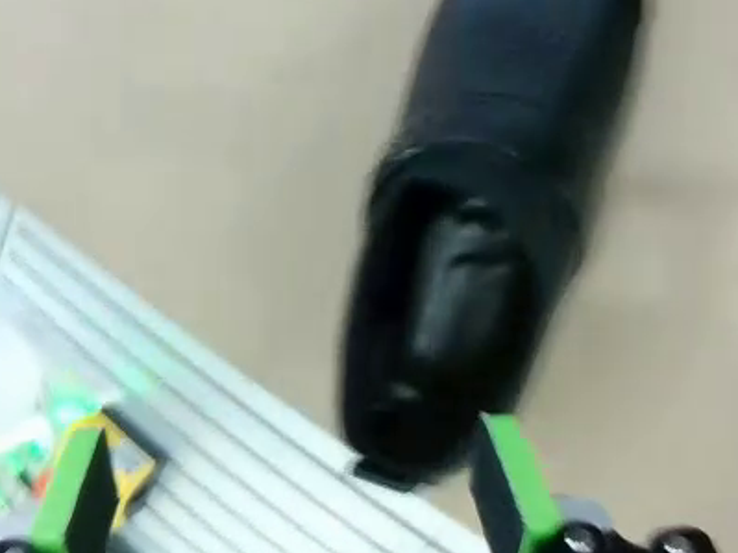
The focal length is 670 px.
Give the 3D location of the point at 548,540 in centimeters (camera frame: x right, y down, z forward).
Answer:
(2.9, 4.2, 9.9)

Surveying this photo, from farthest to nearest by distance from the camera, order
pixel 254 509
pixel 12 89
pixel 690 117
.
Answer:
pixel 254 509 > pixel 12 89 > pixel 690 117

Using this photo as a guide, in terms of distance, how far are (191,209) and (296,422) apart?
214 mm

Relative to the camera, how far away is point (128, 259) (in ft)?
1.207

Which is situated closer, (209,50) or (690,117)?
(690,117)

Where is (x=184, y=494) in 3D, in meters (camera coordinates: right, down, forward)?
(-0.156, 0.191, 0.548)

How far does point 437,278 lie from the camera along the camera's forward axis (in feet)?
0.675

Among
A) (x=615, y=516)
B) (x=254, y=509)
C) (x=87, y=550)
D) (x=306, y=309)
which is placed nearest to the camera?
(x=87, y=550)

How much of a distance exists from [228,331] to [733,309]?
0.248 m

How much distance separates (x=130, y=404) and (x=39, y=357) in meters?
0.107

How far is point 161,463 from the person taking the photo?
1.810 feet

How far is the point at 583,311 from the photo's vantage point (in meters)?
0.285

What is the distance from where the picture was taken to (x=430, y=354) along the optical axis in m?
0.209

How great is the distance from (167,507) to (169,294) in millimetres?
285

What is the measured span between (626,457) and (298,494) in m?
0.294

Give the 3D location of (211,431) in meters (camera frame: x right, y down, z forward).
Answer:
(-0.126, 0.128, 0.529)

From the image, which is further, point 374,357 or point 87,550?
point 374,357

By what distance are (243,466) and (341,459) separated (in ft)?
0.290

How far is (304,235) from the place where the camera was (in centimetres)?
32.8

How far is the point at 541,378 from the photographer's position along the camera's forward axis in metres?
0.295

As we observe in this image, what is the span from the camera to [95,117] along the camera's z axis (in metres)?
0.366

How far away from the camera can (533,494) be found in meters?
0.110

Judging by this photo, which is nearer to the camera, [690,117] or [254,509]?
[690,117]
